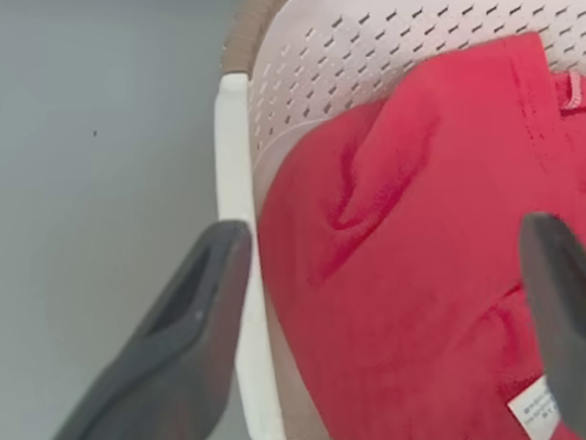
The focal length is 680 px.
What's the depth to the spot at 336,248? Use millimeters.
293

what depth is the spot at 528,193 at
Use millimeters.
275

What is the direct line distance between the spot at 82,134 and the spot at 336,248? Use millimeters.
129

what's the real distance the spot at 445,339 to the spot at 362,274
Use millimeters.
44

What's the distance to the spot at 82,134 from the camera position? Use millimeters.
323

